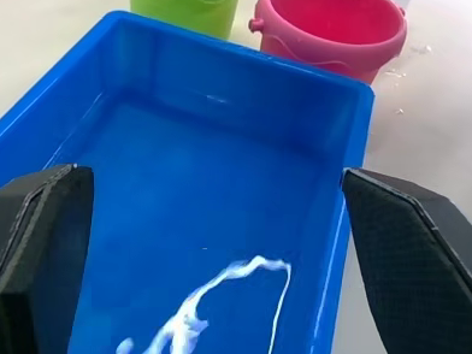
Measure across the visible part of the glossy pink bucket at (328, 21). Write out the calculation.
Actual size ≈ 10.7 cm
Edges: (257, 1), (403, 44)
Apparent size = √((403 − 257)² + (44 − 1)²) = 152 px
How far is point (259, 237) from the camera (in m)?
0.281
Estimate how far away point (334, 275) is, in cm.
19.9
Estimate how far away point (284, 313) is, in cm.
24.0
